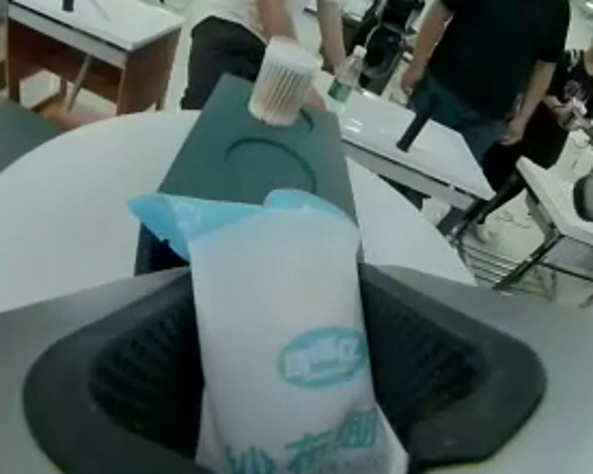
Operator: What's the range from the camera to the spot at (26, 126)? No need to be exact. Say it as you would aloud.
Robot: One thousand one hundred sixty-one millimetres.
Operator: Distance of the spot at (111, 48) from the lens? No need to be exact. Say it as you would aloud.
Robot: Nine hundred twenty-seven millimetres.
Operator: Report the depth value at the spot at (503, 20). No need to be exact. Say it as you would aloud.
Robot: One thousand twenty-six millimetres.
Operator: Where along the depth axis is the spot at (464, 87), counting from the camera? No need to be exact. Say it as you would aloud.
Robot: One thousand two hundred ninety-four millimetres.
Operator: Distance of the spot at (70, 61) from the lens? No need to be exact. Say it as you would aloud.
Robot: One thousand one hundred seventy-nine millimetres.
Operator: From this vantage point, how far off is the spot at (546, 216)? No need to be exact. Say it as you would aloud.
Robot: One thousand three hundred thirty-one millimetres.
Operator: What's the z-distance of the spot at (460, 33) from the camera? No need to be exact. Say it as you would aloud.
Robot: One thousand one hundred sixty-four millimetres.
